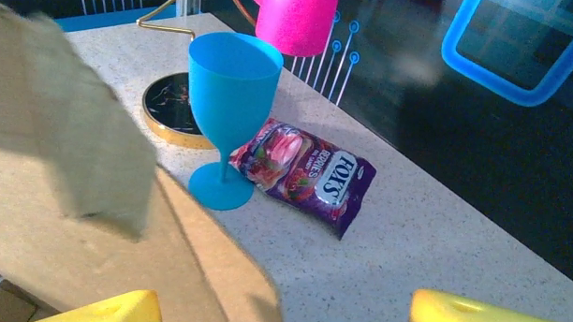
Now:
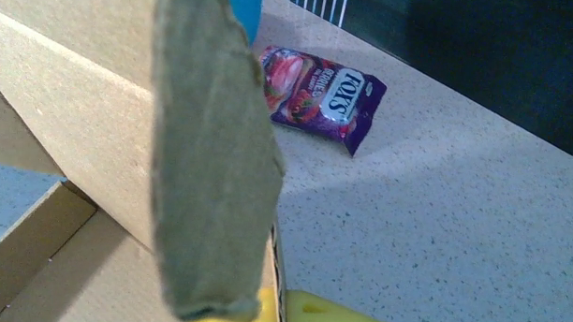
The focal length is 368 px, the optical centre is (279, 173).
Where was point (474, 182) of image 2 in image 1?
[451, 275]
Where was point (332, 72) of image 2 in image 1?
[329, 154]
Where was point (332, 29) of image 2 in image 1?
[330, 106]
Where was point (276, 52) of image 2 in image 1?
[278, 128]
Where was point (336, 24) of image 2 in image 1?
[334, 102]
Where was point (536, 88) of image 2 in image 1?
[510, 191]
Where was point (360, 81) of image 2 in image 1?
[353, 165]
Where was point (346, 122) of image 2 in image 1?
[338, 205]
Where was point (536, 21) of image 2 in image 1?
[513, 134]
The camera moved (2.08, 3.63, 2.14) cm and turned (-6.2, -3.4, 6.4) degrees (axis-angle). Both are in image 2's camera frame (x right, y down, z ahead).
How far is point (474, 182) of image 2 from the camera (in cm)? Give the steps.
In image 1: (451, 275)
Lens distortion: small
Corrected for the turn = (451, 275) rotated by (6.2, 3.4, -6.4) degrees = (483, 215)
Shift in y = 215 − 182 = 33 px
Pixels from centre = 215 − 173 = 42 px
Depth = (focal length × move down − pixels from centre × move ahead) ÷ shift = (368 × 3.63 − 42 × 2.14) ÷ 33 = (1335.84 − 89.88) ÷ 33 = 1245.96 ÷ 33 = 37.8 cm
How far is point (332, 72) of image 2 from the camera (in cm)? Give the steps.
In image 1: (329, 154)
Lens distortion: small
Corrected for the turn = (329, 154) rotated by (6.2, 3.4, -6.4) degrees = (347, 107)
Shift in y = 107 − 72 = 35 px
Pixels from centre = 107 − 173 = -66 px
Depth = (focal length × move down − pixels from centre × move ahead) ÷ shift = (368 × 3.63 − (-66) × 2.14) ÷ 35 = (1335.84 − (-141.24)) ÷ 35 = 1477.08 ÷ 35 = 42.2 cm
